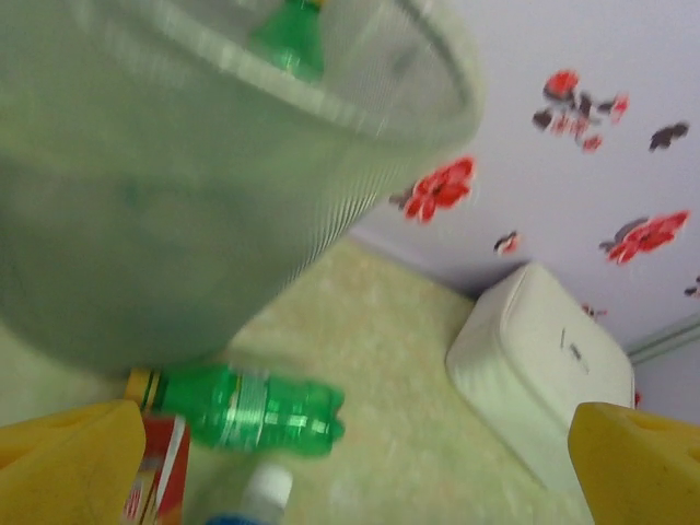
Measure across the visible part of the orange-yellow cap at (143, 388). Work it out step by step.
Actual span ~ 2.0 cm
Opposite edges: (127, 384), (156, 392)
Span in the image = sqrt((156 - 127)**2 + (392 - 384)**2) = 30 px
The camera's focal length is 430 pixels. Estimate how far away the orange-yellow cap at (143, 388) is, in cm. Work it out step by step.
Depth = focal length * actual span / span in the image = 430 * 2.0 / 30 = 28.7 cm
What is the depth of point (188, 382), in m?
0.307
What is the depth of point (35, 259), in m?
0.221
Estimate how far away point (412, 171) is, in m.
0.199
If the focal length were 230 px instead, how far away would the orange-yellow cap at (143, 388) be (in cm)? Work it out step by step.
Depth = focal length * actual span / span in the image = 230 * 2.0 / 30 = 15.3 cm
